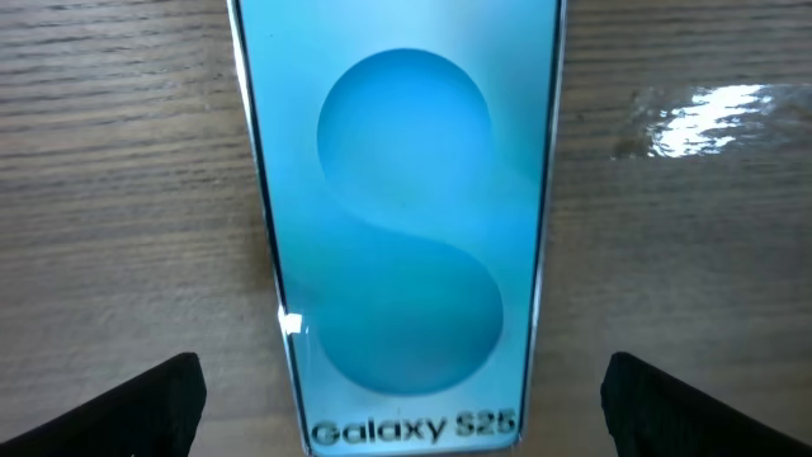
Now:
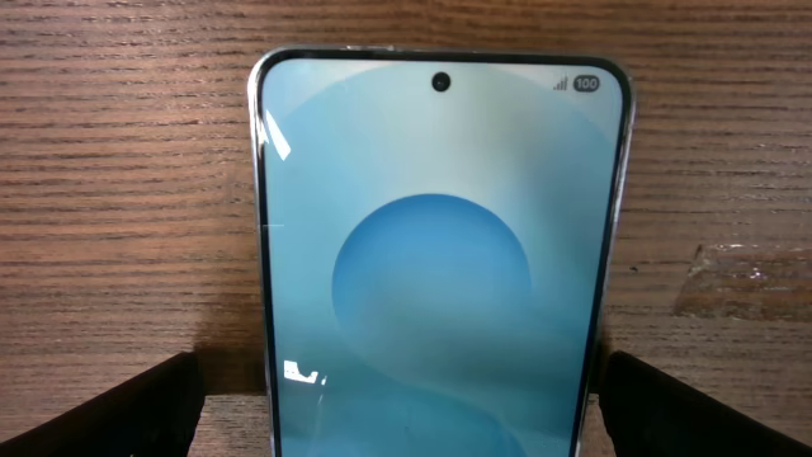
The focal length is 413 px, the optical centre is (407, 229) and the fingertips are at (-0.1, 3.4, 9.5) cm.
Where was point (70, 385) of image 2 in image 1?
[83, 271]
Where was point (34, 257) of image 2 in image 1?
[29, 148]
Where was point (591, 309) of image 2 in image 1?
[544, 145]
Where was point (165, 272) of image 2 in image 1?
[159, 152]
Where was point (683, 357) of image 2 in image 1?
[624, 195]
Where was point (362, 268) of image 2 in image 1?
[342, 126]
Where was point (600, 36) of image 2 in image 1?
out of view
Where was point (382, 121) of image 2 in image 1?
out of view
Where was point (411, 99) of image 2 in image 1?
out of view
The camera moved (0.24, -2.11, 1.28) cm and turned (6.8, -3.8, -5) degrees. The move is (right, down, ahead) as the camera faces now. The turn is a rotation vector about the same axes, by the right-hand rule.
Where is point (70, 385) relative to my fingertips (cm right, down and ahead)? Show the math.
Same point in image 1: (83, 271)
Lens distortion: small
Corrected for the turn = (83, 271) rotated by (-6.8, 3.8, 5) degrees = (116, 291)
Shift in y = 291 - 385 = -94 px
Pixels from centre = 291 - 229 = 62 px
Depth = (focal length × move down - pixels from centre × move ahead) / shift = (413 × (-2.11) - 62 × 1.28) / (-94) = (-871.43 - 79.36) / (-94) = -950.79 / (-94) = 10.1 cm
Right of the camera ≈ -8.4 cm
Down from the camera ≈ 3.9 cm
Offset = (right, down, depth) - fingertips = (-8.4, 3.9, 10.1) - (-0.1, 3.4, 9.5) = (-8.3, 0.5, 0.6) cm
Between the fingers? no
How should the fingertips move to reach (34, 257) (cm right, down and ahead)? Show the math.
Same point in image 1: (29, 148)
Lens distortion: small
Corrected for the turn = (29, 148) rotated by (-6.8, 3.8, 5) degrees = (89, 172)
Shift in y = 172 - 257 = -85 px
Pixels from centre = 172 - 229 = -57 px
Depth = (focal length × move down - pixels from centre × move ahead) / shift = (413 × (-2.11) - (-57) × 1.28) / (-85) = (-871.43 - (-72.96)) / (-85) = -798.47 / (-85) = 9.4 cm
Right of the camera = (x - centre x) × depth / focal length = (34 - 407) × 9.4 / 413 = -8.5 cm
Down from the camera = (y - centre y) × depth / focal length = (257 - 229) × 9.4 / 413 = 0.6 cm
Offset = (right, down, depth) - fingertips = (-8.5, 0.6, 9.4) - (-0.1, 3.4, 9.5) = (-8.4, -2.8, -0.1) cm
Between the fingers? no
